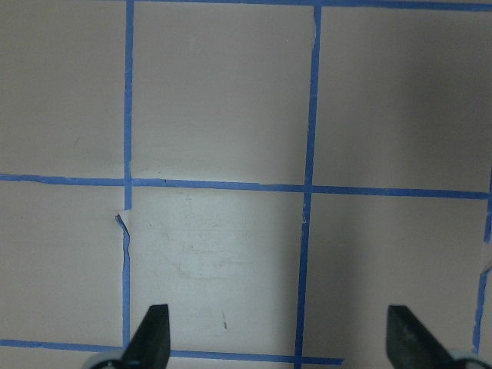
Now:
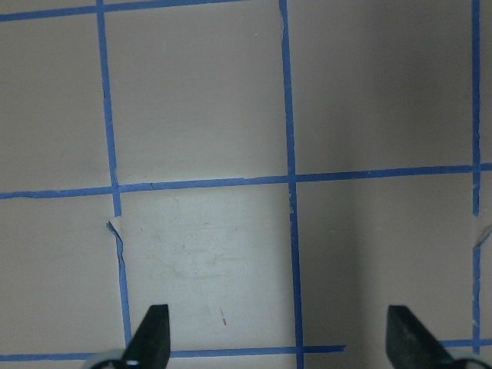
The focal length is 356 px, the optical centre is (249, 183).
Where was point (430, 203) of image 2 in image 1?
[442, 226]
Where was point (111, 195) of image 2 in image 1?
[122, 188]
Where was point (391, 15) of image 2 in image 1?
[424, 35]
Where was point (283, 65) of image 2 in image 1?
[311, 74]
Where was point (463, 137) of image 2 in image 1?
[482, 164]
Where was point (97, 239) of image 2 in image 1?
[104, 231]
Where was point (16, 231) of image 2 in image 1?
[21, 214]
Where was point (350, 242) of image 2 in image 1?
[359, 258]
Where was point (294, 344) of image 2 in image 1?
[292, 354]
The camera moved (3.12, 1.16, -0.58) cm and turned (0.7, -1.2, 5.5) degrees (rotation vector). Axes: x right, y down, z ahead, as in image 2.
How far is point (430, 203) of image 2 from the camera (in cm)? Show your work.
Match in image 1: (442, 226)
Lens distortion: small
With the camera's turn undone = (442, 226) rotated by (-0.7, 1.2, -5.5) degrees = (456, 212)
Disparity in x = 456 - 430 = 26 px
Pixels from centre = 456 - 249 = 207 px
Depth = (focal length * move right - pixels from centre * move ahead) / disparity = (356 * 3.12 - 207 * (-0.58)) / 26 = (1110.72 - (-120.06)) / 26 = 1230.78 / 26 = 47.3 cm
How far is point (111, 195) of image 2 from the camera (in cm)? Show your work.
Match in image 1: (122, 188)
Lens distortion: small
With the camera's turn undone = (122, 188) rotated by (-0.7, 1.2, -5.5) degrees = (132, 204)
Disparity in x = 132 - 111 = 21 px
Pixels from centre = 132 - 249 = -117 px
Depth = (focal length * move right - pixels from centre * move ahead) / disparity = (356 * 3.12 - (-117) * (-0.58)) / 21 = (1110.72 - 67.86) / 21 = 1042.86 / 21 = 49.7 cm
